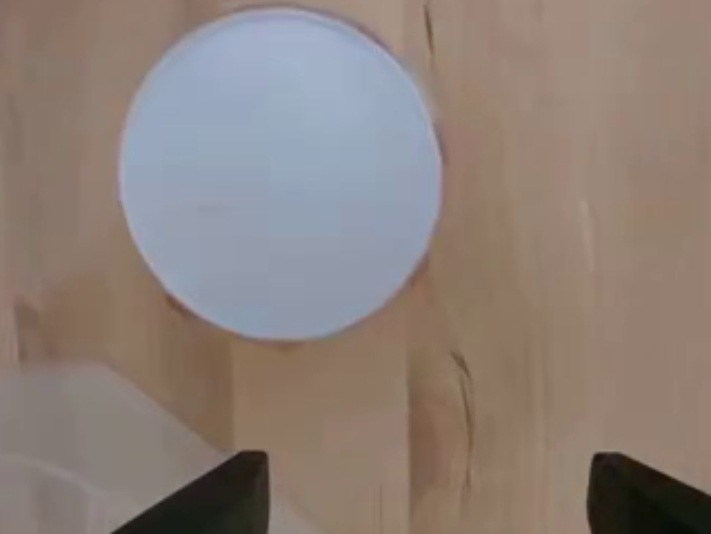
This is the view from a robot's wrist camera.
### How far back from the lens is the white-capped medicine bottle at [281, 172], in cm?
The depth is 9.8 cm.

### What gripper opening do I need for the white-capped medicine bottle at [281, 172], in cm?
Looks like 4.4 cm.

